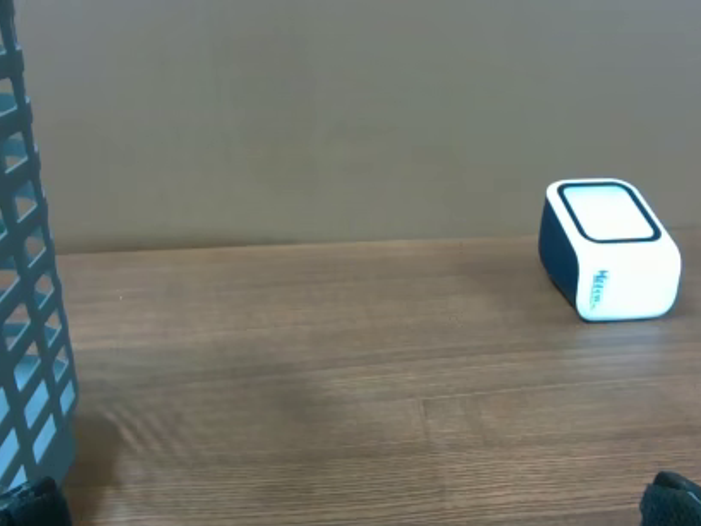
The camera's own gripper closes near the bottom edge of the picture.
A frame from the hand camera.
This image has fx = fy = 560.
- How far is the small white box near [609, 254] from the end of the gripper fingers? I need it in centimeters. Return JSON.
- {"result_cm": 42}
